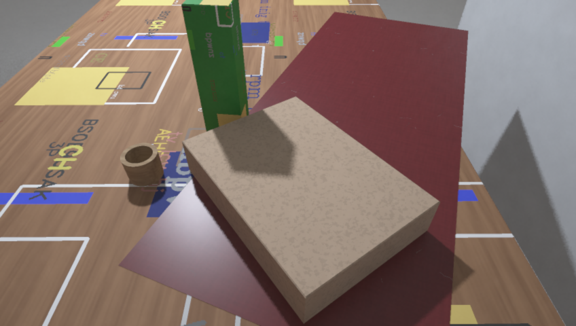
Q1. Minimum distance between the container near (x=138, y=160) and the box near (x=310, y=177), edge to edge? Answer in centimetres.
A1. 2.5 cm

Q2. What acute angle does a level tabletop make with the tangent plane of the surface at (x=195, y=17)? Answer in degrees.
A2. 90 deg

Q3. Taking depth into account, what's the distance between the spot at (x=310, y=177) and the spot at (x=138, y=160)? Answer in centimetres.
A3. 17.6 cm

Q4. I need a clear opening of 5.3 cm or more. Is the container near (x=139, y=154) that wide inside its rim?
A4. no

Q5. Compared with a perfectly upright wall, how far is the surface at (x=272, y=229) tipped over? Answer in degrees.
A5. 90 deg

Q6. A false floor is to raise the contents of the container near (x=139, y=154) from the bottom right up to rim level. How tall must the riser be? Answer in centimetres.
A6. 2.0 cm

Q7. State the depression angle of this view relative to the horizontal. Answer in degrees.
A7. 43 deg

